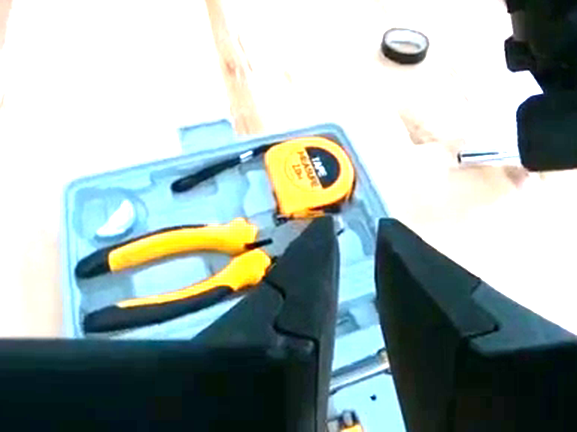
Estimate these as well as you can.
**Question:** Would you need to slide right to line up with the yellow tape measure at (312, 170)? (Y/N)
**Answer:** N

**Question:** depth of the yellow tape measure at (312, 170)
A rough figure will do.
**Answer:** 13 inches

